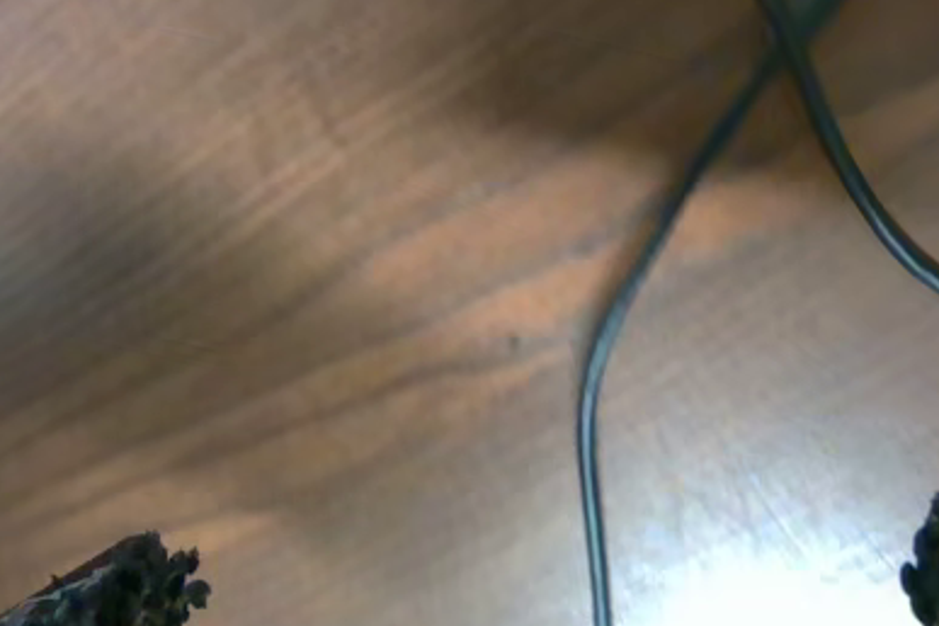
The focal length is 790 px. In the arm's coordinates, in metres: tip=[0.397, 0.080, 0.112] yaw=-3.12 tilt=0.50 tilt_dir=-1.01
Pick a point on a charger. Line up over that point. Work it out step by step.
Charger: pixel (588, 396)
Going straight down, the gripper lands at: (644, 436)
Error right in the image ≈ -0.015 m
Error up in the image ≈ 0.009 m
Image right, in the arm's axes = (cos(yaw), sin(yaw)) = (cos(-3.12), sin(-3.12)) = (-1.000, -0.022)
Image up, in the arm's axes = (-sin(yaw), cos(yaw)) = (0.022, -1.000)
Move = error right * image right + error up * image up = -0.015 * (-1.000, -0.022) + 0.009 * (0.022, -1.000) = (0.015, -0.009) m
Goal = tip + move = (0.397, 0.080) + (0.015, -0.009) = (0.412, 0.071) m
Length of the move = sqrt(0.015^2 + (-0.009)^2) = 0.017 m
Already lined up (within 0.02 m)? 0.017 < 0.02, so yes
